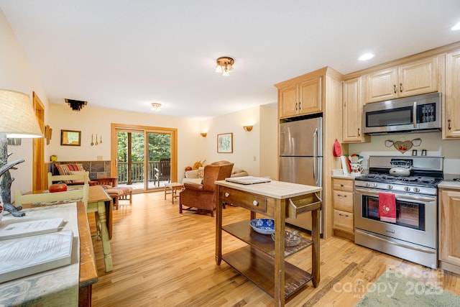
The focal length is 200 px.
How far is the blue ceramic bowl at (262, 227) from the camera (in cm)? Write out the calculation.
Opposite edges: (250, 226), (274, 226)
Real size ≈ 23.7 cm
Size in the image = 274 - 250 = 24 px
Depth = focal length × real size / size in the image = 200 × 23.7 / 24 = 197.5 cm
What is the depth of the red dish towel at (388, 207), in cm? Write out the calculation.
Opposite edges: (387, 192), (387, 222)
Real size ≈ 34.1 cm
Size in the image = 222 - 192 = 30 px
Depth = focal length × real size / size in the image = 200 × 34.1 / 30 = 227.3 cm
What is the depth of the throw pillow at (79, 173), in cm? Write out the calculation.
Opposite edges: (71, 172), (87, 172)
Real size ≈ 36.3 cm
Size in the image = 87 - 71 = 16 px
Depth = focal length × real size / size in the image = 200 × 36.3 / 16 = 453.7 cm
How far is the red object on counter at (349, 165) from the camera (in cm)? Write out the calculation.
Opposite edges: (347, 156), (350, 172)
Real size ≈ 25.8 cm
Size in the image = √((350 - 347)² + (172 - 156)²) = 16 px
Depth = focal length × real size / size in the image = 200 × 25.8 / 16 = 322.5 cm
